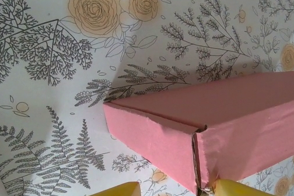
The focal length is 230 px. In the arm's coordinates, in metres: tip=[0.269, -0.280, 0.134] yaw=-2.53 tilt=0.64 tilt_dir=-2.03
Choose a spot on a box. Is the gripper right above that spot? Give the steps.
Box: pixel (265, 114)
Going straight down, the gripper lands at: (100, 131)
Gap right in the picture ≈ 0.039 m
Gap up in the picture ≈ 0.030 m
Picture right, in the arm's axes = (cos(yaw), sin(yaw)) = (cos(-2.53), sin(-2.53)) = (-0.819, -0.574)
Picture up, in the arm's axes = (-sin(yaw), cos(yaw)) = (0.574, -0.819)
Move = gap right × picture right + gap up × picture up = 0.039 × (-0.819, -0.574) + 0.030 × (0.574, -0.819) = (-0.015, -0.047) m
Goal = tip + move = (0.269, -0.280) + (-0.015, -0.047) = (0.254, -0.327) m
Distance to move = √((-0.015)² + (-0.047)²) = 0.049 m
Lined up (within 0.02 m)? 0.049 ≥ 0.02, so no
